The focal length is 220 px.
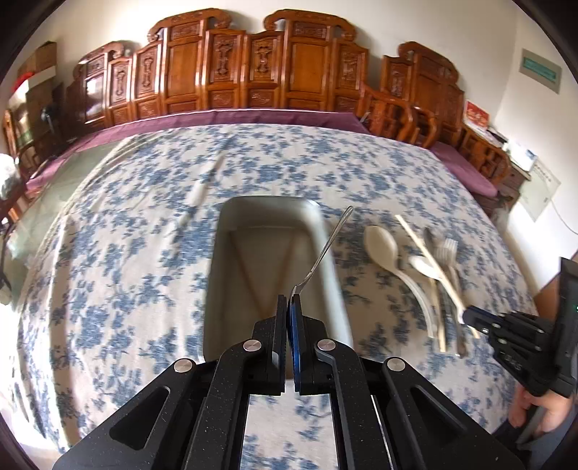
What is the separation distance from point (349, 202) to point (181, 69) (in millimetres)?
1263

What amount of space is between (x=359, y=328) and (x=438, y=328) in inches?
4.67

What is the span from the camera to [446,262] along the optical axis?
0.304 m

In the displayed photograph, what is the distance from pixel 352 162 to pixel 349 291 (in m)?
0.332

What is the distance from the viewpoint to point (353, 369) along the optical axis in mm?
64

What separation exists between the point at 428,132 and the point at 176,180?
0.919 meters

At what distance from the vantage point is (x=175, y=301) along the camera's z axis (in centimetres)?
22.7

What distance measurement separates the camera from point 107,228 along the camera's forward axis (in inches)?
11.10

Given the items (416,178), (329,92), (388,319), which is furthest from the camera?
(329,92)

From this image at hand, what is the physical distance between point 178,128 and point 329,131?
455 millimetres

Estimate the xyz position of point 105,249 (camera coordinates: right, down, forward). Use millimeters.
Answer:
(-282, 5, 256)

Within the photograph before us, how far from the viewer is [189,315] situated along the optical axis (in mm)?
219

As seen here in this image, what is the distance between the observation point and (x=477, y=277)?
0.952 ft

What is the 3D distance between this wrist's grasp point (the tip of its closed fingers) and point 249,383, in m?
0.068

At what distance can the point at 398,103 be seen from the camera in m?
0.679

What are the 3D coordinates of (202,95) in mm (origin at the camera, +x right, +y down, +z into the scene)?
(-485, -845, 970)

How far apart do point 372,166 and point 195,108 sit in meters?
1.088

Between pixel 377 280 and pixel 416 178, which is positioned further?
pixel 416 178

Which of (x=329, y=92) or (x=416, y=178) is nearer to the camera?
(x=416, y=178)

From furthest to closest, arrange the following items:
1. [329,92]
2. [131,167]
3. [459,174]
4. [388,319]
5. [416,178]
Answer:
1. [329,92]
2. [459,174]
3. [416,178]
4. [131,167]
5. [388,319]

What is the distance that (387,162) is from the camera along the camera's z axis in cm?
50.3

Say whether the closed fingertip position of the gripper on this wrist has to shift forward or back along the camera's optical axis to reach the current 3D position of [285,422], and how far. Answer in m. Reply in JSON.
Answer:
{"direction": "forward", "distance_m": 0.029}

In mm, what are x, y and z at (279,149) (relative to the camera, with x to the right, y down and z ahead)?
(-22, -221, 475)

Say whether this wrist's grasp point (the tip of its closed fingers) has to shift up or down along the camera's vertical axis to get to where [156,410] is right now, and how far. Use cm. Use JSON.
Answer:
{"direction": "down", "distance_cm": 1.7}

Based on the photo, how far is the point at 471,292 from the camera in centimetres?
26.9

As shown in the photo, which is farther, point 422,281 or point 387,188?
point 387,188

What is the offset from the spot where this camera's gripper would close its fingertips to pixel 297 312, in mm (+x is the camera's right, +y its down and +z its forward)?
(5, -3, -28)
